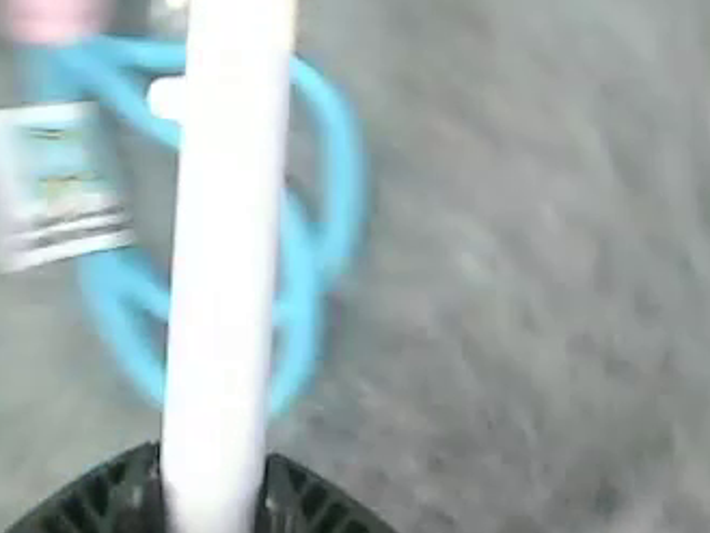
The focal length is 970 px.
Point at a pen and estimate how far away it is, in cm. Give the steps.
Location: (236, 132)
Endpoints: (175, 235), (277, 242)
Size in pixels = √((277 − 175)² + (242 − 235)²) = 102 px
True size ≈ 1.3 cm
Distance from the camera = focal length × true size ÷ size in pixels = 970 × 1.3 ÷ 102 = 12.4 cm
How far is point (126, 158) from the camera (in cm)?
20.1
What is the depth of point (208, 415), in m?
0.124
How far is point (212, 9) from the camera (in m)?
0.117
